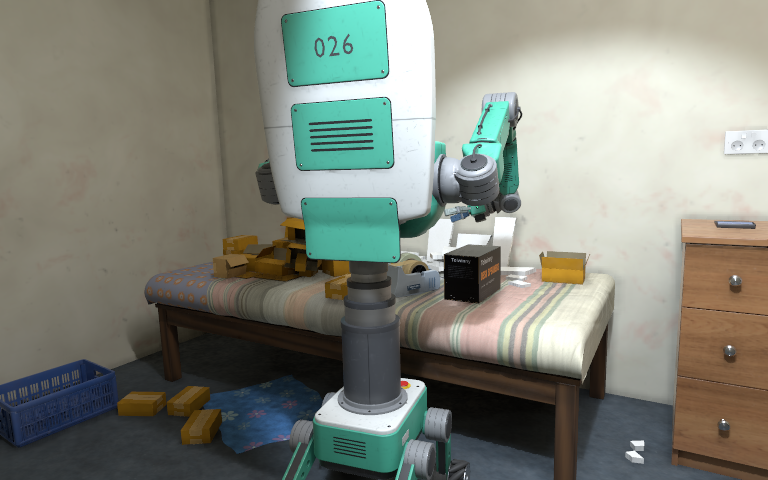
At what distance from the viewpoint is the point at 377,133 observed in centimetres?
114.7

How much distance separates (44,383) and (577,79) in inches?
111.28

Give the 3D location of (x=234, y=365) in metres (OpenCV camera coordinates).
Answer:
(-0.804, 0.675, 2.702)

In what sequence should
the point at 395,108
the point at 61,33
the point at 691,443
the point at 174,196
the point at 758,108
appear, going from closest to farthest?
the point at 395,108 < the point at 691,443 < the point at 758,108 < the point at 61,33 < the point at 174,196

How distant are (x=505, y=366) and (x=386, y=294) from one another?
0.536m

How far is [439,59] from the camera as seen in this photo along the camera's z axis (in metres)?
2.434

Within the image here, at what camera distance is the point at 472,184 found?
1.189 meters

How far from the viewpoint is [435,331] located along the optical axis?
1.658 m

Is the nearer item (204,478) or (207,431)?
(204,478)

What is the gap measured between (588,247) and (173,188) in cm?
230.4

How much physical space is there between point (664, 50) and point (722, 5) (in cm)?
22.6

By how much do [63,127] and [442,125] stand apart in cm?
183.8

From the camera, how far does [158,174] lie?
2884mm

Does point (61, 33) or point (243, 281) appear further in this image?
point (61, 33)

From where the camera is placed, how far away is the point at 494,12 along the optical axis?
7.454 ft

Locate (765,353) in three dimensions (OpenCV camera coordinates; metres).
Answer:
(1.162, 0.346, 1.530)

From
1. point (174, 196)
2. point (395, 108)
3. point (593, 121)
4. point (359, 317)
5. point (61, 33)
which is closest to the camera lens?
point (395, 108)

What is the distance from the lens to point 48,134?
7.777 ft

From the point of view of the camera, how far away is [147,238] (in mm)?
2844

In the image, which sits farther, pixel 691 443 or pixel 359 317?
pixel 691 443

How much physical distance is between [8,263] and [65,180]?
460 millimetres

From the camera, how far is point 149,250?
2.859 metres

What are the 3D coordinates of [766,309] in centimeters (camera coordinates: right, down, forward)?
(115.2, 20.9, 151.3)
